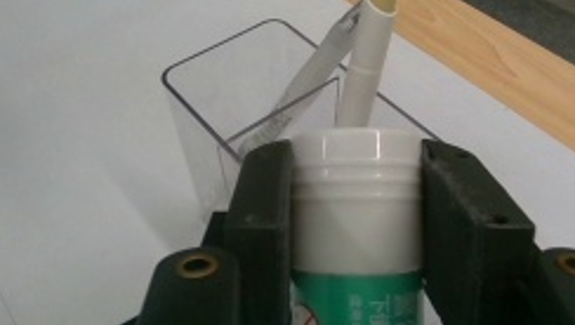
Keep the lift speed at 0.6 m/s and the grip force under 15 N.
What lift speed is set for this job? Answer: 0.6 m/s
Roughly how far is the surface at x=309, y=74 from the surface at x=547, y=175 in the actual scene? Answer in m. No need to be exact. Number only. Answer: 0.17
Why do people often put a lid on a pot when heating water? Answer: A lid traps heat, so the water boils faster.
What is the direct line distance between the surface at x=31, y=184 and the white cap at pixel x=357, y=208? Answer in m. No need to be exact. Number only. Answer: 0.27
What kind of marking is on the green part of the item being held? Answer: Pale printed lettering
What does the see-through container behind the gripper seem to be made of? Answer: Clear plastic
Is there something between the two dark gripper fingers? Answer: Yes, there is
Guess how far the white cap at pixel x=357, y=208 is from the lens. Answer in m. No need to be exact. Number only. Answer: 0.08
